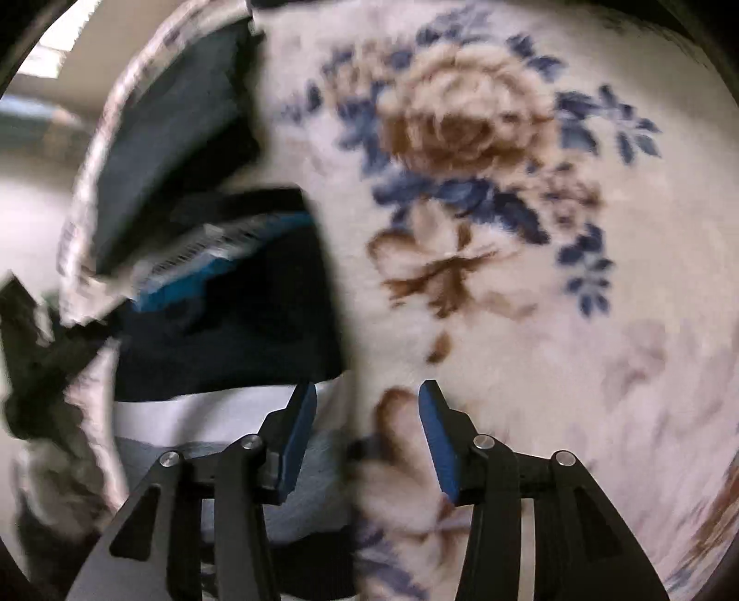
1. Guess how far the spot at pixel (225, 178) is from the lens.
The range from the camera to the spot at pixel (225, 178) is 15.9 centimetres.
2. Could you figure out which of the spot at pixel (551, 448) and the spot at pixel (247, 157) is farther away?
Comparing the spot at pixel (247, 157) and the spot at pixel (551, 448), the more distant object is the spot at pixel (247, 157).
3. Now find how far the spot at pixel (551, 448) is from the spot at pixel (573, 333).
The spot at pixel (551, 448) lies at a distance from the spot at pixel (573, 333) of about 5.2 centimetres.
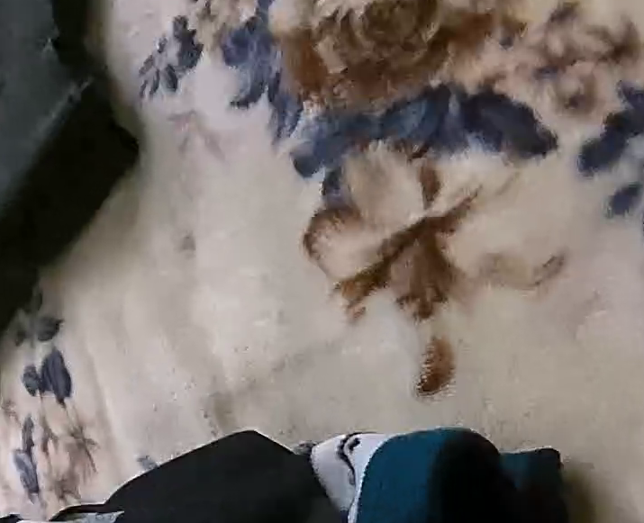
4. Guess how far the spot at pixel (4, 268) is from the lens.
The range from the camera to the spot at pixel (4, 268) is 24.7 centimetres.
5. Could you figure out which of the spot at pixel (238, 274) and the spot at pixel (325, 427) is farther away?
Comparing the spot at pixel (325, 427) and the spot at pixel (238, 274), the more distant object is the spot at pixel (238, 274).
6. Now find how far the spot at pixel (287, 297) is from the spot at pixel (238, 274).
The spot at pixel (287, 297) lies at a distance from the spot at pixel (238, 274) of about 2.4 centimetres.
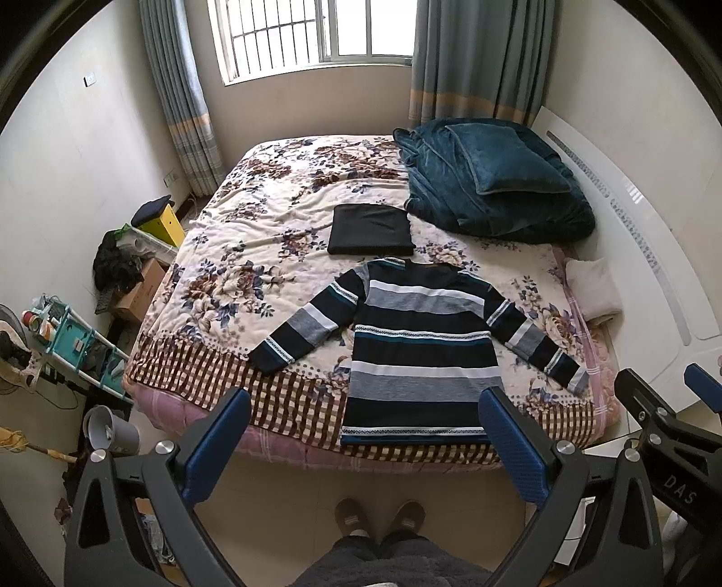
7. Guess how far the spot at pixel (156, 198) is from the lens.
The range from the camera to the spot at pixel (156, 198) is 162.0 centimetres.
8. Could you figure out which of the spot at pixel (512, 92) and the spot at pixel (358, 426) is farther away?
Comparing the spot at pixel (358, 426) and the spot at pixel (512, 92), the more distant object is the spot at pixel (512, 92).
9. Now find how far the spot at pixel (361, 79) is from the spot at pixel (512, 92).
The spot at pixel (361, 79) lies at a distance from the spot at pixel (512, 92) of about 101.2 centimetres.
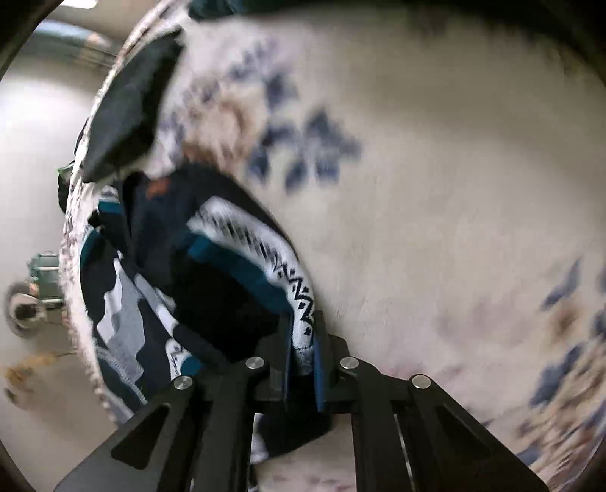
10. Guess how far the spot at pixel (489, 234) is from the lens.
The range from the camera to the spot at pixel (489, 234) is 7.6 centimetres.
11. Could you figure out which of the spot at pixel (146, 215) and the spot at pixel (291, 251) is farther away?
Comparing the spot at pixel (291, 251) and the spot at pixel (146, 215), the more distant object is the spot at pixel (146, 215).
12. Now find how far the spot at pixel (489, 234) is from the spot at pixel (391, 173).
The spot at pixel (489, 234) lies at a distance from the spot at pixel (391, 173) of about 5.2 centimetres.
